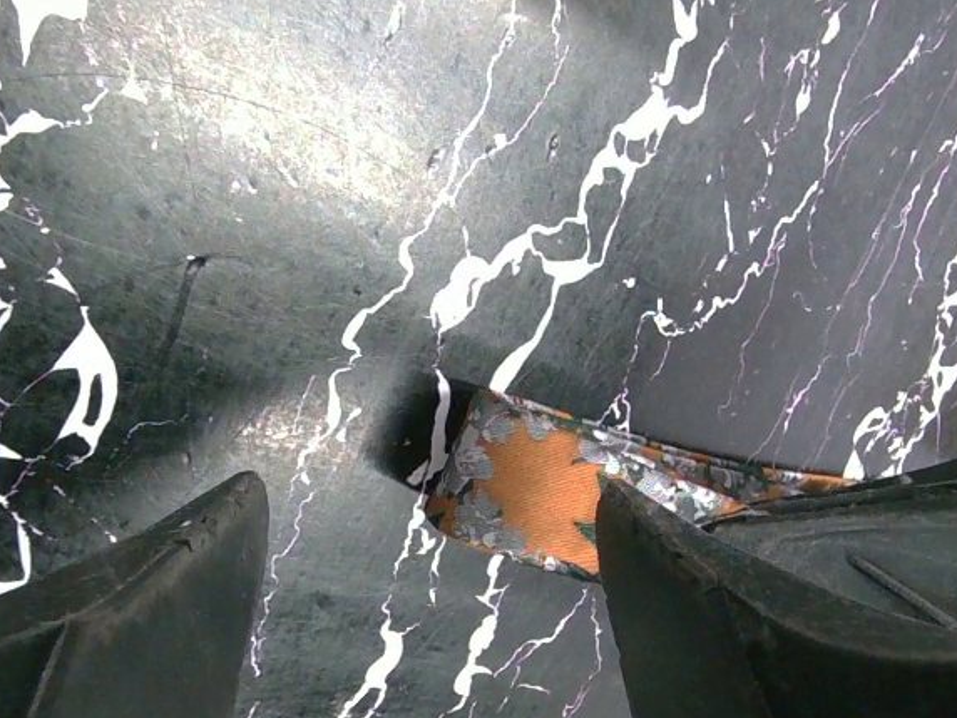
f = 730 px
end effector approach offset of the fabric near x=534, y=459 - 2.8 centimetres.
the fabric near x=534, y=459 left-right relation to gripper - Right.
